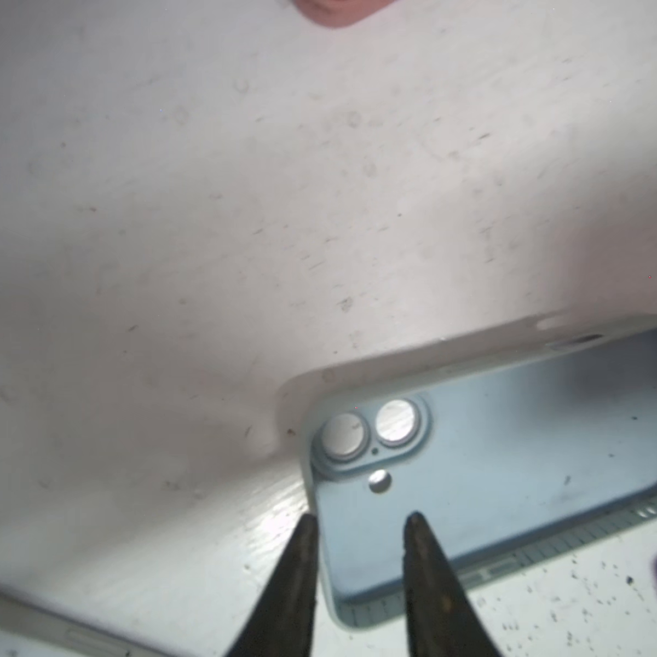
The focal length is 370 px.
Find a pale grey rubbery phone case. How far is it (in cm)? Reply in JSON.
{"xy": [549, 453], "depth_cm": 13.6}
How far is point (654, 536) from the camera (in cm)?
15.5
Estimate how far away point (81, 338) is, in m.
0.097
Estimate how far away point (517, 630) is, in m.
0.145
